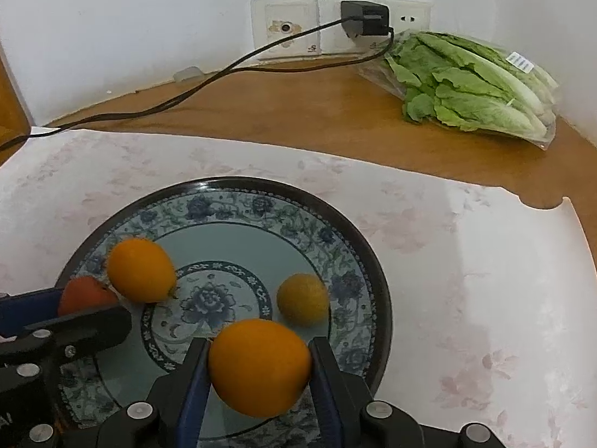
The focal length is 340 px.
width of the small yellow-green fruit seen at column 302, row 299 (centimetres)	2.4
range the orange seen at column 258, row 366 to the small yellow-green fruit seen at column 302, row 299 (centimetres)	5.2
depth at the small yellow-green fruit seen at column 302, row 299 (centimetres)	14.7
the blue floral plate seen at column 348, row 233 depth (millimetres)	173
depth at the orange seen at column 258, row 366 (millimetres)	101
